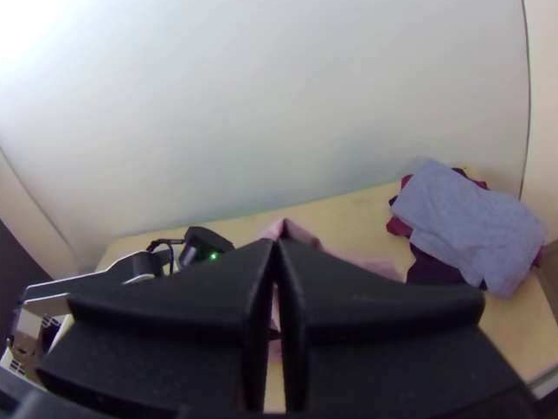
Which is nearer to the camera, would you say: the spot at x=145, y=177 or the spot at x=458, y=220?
The spot at x=458, y=220.
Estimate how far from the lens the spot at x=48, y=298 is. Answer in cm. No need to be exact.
33cm.
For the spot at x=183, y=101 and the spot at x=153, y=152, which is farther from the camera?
The spot at x=153, y=152.
